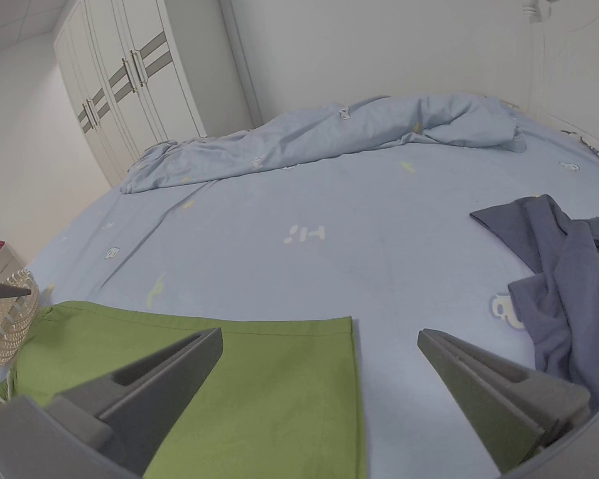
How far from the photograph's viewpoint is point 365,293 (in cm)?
17.6

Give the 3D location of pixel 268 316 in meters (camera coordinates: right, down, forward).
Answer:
(-0.027, 0.067, 0.182)

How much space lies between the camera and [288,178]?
1.310 feet

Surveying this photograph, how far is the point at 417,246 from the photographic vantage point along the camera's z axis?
19.8 cm

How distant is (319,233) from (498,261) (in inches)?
7.59

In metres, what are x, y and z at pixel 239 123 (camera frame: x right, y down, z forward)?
(-0.410, -0.759, 1.290)

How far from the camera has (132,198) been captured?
62.5 centimetres

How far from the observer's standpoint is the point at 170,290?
0.237 meters

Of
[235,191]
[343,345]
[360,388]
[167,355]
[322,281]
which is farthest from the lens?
[235,191]

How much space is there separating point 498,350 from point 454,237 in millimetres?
123

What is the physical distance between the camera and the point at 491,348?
0.108 meters

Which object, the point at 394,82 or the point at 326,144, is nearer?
the point at 326,144

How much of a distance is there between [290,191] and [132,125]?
154.3 cm

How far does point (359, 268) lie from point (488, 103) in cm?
55.4

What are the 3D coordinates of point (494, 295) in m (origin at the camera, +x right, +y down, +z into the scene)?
(0.159, 0.049, 0.133)

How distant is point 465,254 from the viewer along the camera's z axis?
173mm

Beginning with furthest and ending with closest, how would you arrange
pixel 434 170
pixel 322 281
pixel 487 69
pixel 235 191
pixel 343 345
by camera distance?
1. pixel 487 69
2. pixel 235 191
3. pixel 434 170
4. pixel 322 281
5. pixel 343 345

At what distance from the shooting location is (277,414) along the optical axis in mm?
119

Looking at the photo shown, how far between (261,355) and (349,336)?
6.8 centimetres

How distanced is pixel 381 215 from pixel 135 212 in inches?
23.50

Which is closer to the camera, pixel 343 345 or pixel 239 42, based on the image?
pixel 343 345

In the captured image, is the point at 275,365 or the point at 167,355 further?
the point at 275,365

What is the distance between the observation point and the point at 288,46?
102.1 cm
